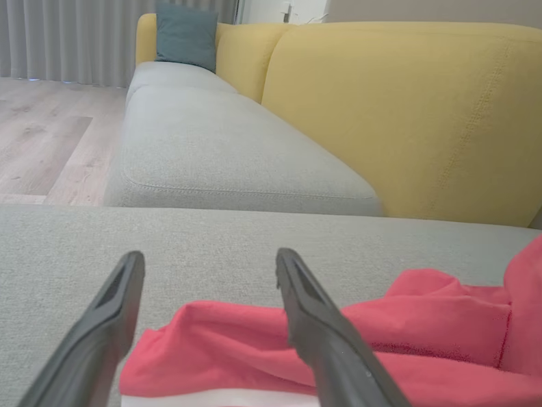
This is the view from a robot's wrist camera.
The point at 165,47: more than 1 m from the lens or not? yep
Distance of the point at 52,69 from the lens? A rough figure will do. 3.0 m
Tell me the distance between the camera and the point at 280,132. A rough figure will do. 1.0 m
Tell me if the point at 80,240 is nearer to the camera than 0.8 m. yep
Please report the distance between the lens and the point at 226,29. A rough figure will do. 2.5 m
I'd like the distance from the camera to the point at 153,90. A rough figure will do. 1.3 m
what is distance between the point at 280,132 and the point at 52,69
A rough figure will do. 3.2 m
